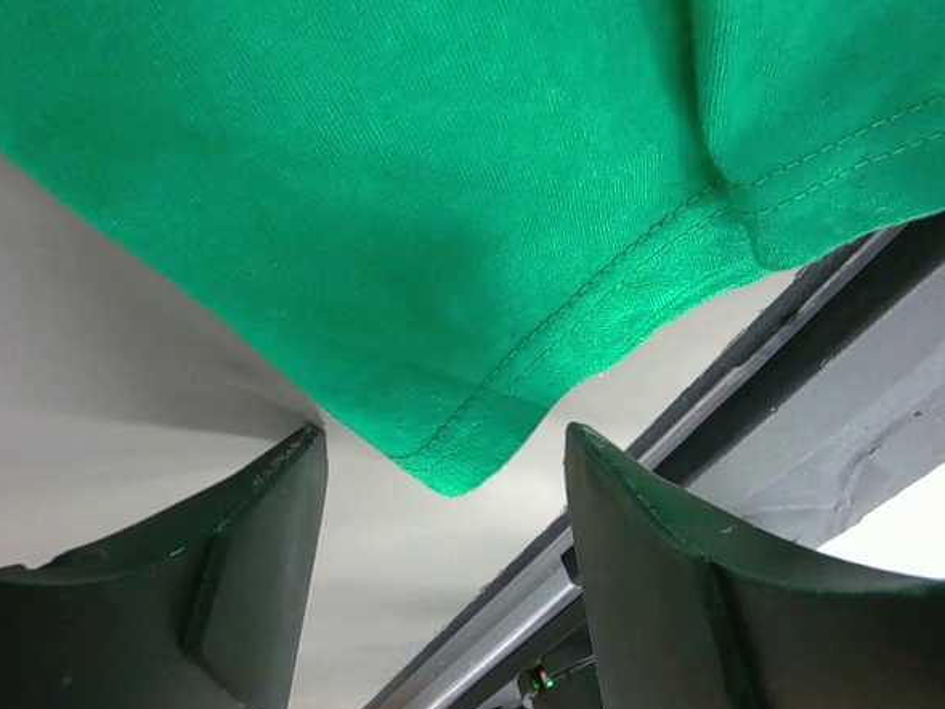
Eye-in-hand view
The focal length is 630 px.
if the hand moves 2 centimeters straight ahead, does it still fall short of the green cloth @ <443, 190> No
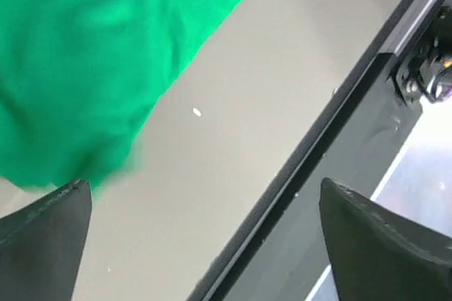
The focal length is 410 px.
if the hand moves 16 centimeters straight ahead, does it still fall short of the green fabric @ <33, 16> No
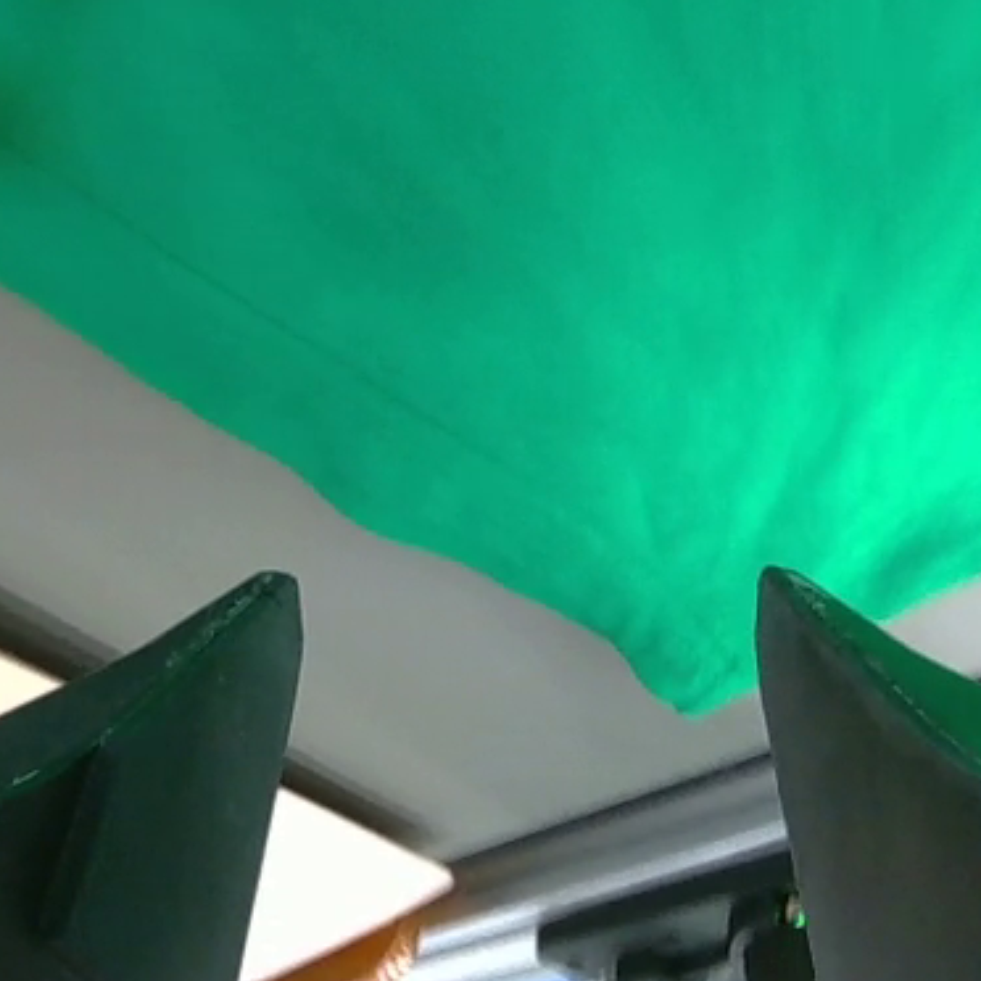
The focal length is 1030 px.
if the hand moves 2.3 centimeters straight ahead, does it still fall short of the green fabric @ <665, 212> Yes
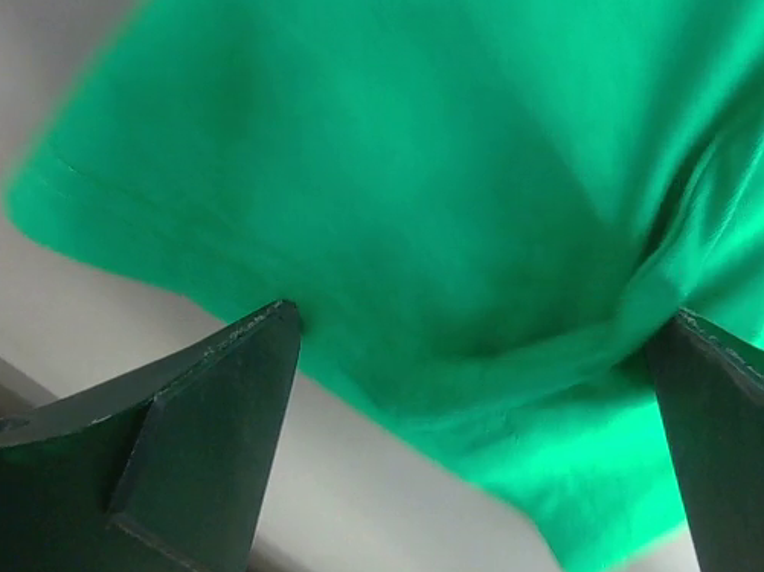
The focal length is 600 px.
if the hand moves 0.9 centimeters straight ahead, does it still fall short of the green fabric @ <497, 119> Yes
